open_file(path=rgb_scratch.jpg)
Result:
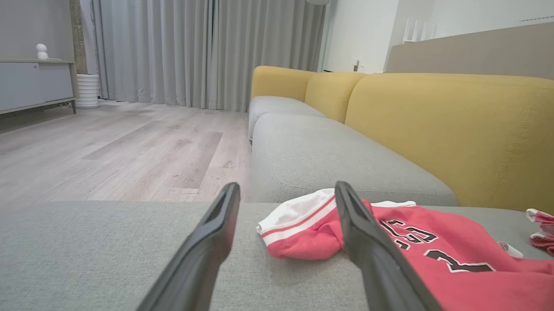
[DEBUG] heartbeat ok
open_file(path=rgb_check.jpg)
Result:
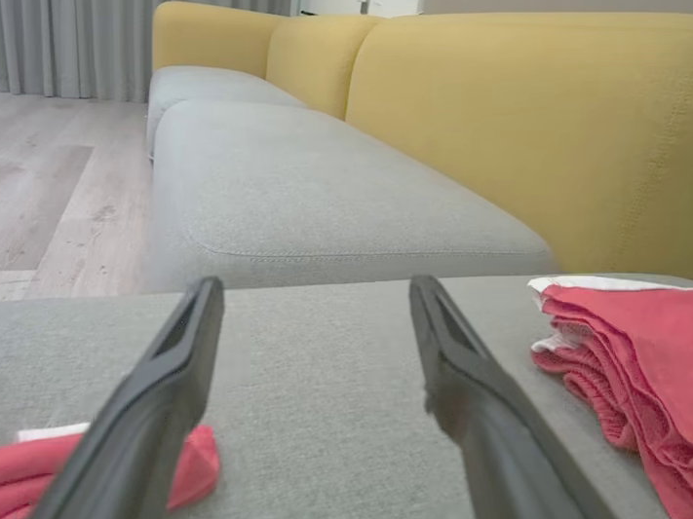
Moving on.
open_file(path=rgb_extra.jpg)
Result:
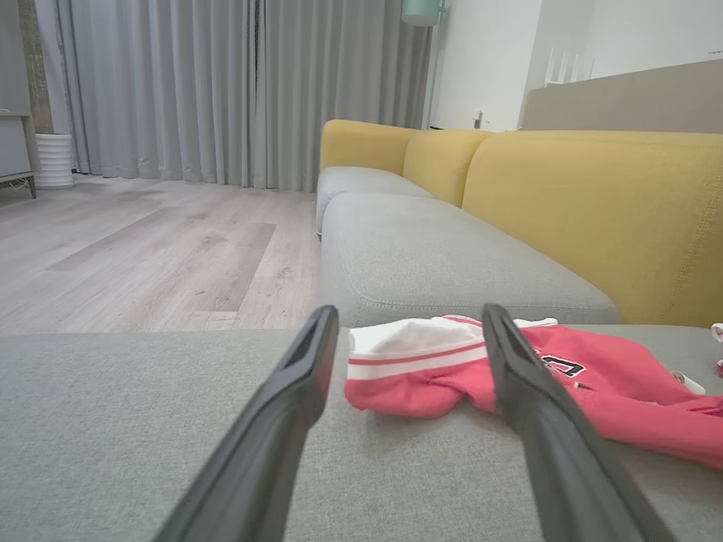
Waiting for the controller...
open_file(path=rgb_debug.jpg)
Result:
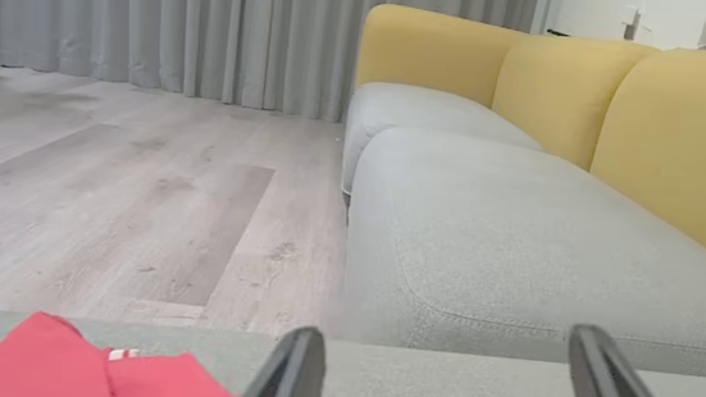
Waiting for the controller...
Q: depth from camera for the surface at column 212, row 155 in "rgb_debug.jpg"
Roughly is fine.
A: 2.4 m or so.
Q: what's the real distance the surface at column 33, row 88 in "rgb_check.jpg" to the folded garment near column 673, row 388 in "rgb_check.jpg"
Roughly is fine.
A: I get 3.7 m.
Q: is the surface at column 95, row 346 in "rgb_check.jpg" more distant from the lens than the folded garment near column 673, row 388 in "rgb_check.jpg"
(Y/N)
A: Y
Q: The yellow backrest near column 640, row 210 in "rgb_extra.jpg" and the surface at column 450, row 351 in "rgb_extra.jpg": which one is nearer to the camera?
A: The nearer one is the surface at column 450, row 351 in "rgb_extra.jpg".
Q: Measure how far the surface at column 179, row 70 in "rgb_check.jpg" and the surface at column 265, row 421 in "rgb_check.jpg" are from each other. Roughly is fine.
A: Roughly 2.3 m in a straight line.
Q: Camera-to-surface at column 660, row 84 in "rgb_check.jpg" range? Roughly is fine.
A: 0.6 m.
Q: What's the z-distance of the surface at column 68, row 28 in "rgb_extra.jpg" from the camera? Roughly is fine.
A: Depth: 3.0 m.
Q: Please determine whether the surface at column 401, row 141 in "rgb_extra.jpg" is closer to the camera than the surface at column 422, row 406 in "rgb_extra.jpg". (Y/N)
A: N
